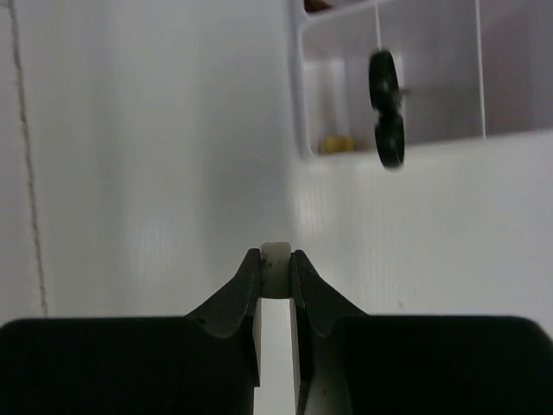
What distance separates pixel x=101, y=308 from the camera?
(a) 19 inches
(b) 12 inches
b

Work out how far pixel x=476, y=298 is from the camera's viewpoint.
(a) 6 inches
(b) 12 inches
b

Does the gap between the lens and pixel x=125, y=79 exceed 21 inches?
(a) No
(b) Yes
a

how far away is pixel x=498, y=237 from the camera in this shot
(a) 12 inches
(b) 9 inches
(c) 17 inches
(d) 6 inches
a

